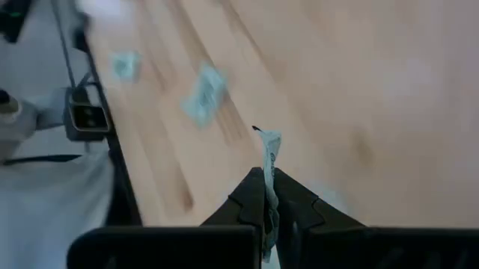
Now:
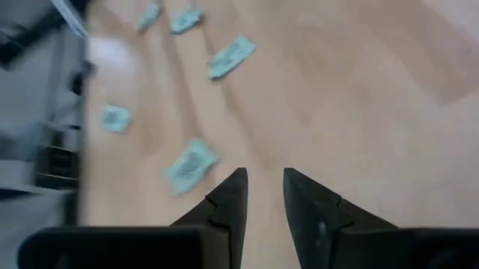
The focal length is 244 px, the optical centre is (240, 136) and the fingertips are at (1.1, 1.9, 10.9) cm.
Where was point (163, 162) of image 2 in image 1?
[180, 96]
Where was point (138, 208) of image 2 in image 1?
[169, 147]
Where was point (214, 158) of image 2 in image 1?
[227, 79]
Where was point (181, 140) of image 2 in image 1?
[192, 70]
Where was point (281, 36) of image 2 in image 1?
out of view
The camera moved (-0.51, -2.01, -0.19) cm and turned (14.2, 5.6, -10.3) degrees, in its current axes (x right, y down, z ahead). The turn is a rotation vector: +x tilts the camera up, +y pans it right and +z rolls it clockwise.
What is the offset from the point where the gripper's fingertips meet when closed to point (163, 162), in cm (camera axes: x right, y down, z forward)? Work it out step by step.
Match in image 1: (180, 96)
Lens distortion: small
Without the rotation = (180, 96) rotated by (-14.2, -5.6, 10.3) degrees = (158, 144)
Shift in y = 144 - 162 = -18 px
Pixels from centre = 144 - 136 = 8 px
Depth = (focal length × move down - pixels from centre × move ahead) / shift = (244 × (-2.01) - 8 × (-0.19)) / (-18) = (-490.44 - (-1.52)) / (-18) = -488.92 / (-18) = 27.2 cm
Right of the camera = (x - centre x) × depth / focal length = (163 - 240) × 27.2 / 244 = -8.6 cm
Down from the camera = (y - centre y) × depth / focal length = (162 - 136) × 27.2 / 244 = 2.9 cm
From the fingertips = (right, down, depth) - fingertips = (-8.6, 2.9, 27.2) - (1.1, 1.9, 10.9) = (-9.7, 1.0, 16.3) cm
Between the fingers? no
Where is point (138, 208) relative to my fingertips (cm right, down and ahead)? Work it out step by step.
Match in image 1: (169, 147)
Lens distortion: small, but there's too little parallax to triangulate reliably
Estimated depth ≈ 26.1 cm
Right of the camera = (x - centre x) × depth / focal length = (138 - 240) × 26.1 / 244 = -10.9 cm
Down from the camera = (y - centre y) × depth / focal length = (208 - 136) × 26.1 / 244 = 7.7 cm
From the fingertips = (right, down, depth) - fingertips = (-10.9, 7.7, 26.1) - (1.1, 1.9, 10.9) = (-12.0, 5.8, 15.2) cm
Between the fingers? no
